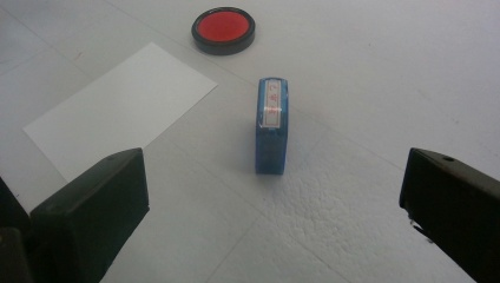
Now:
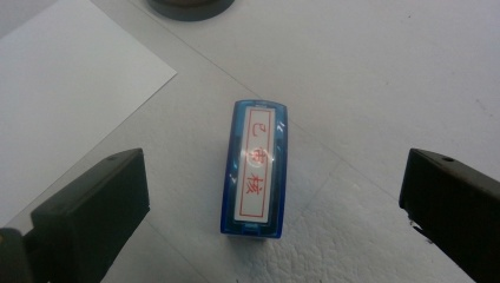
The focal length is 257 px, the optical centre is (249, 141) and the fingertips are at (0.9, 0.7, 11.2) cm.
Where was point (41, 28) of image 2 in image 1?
[131, 65]
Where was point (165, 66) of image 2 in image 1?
[209, 81]
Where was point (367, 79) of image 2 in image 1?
[343, 82]
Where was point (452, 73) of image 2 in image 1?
[401, 76]
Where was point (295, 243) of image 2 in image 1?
[301, 176]
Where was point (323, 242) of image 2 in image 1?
[320, 175]
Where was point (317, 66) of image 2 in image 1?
[310, 76]
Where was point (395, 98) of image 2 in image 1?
[362, 92]
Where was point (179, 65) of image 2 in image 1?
[219, 80]
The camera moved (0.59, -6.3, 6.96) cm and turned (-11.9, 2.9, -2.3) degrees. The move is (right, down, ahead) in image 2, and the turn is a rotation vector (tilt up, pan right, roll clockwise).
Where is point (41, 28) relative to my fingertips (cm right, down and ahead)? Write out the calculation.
Same point in image 1: (131, 65)
Lens distortion: small
Corrected for the turn = (131, 65) rotated by (11.9, -2.9, 2.3) degrees = (107, -7)
Parallax in x = 107 - 41 = 66 px
Pixels from centre = 107 - 249 = -142 px
Depth = (focal length · move right - pixels from centre · move ahead) / parallax = (257 · 0.59 - (-142) · 6.96) / 66 = (151.63 - (-988.32)) / 66 = 1139.95 / 66 = 17.3 cm
Right of the camera = (x - centre x) · depth / focal length = (41 - 249) · 17.3 / 257 = -14.0 cm
Down from the camera = (y - centre y) · depth / focal length = (28 - 141) · 17.3 / 257 = -7.6 cm
From the fingertips = (right, down, depth) - fingertips = (-14.0, -7.6, 17.3) - (0.9, 0.7, 11.2) = (-14.9, -8.3, 6.1) cm
Would closing now pinch that exact spot? no
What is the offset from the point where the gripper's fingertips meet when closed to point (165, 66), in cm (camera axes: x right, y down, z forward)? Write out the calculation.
Same point in image 1: (209, 81)
Lens distortion: small
Corrected for the turn = (209, 81) rotated by (11.9, -2.9, 2.3) degrees = (196, 18)
Parallax in y = 18 - 66 = -48 px
Pixels from centre = 18 - 141 = -123 px
Depth = (focal length · move down - pixels from centre · move ahead) / parallax = (257 · (-6.3) - (-123) · 6.96) / (-48) = (-1619.1 - (-856.08)) / (-48) = -763.02 / (-48) = 15.9 cm
Right of the camera = (x - centre x) · depth / focal length = (165 - 249) · 15.9 / 257 = -5.2 cm
Down from the camera = (y - centre y) · depth / focal length = (66 - 141) · 15.9 / 257 = -4.6 cm
From the fingertips = (right, down, depth) - fingertips = (-5.2, -4.6, 15.9) - (0.9, 0.7, 11.2) = (-6.1, -5.3, 4.7) cm
Would closing now pinch that exact spot? no
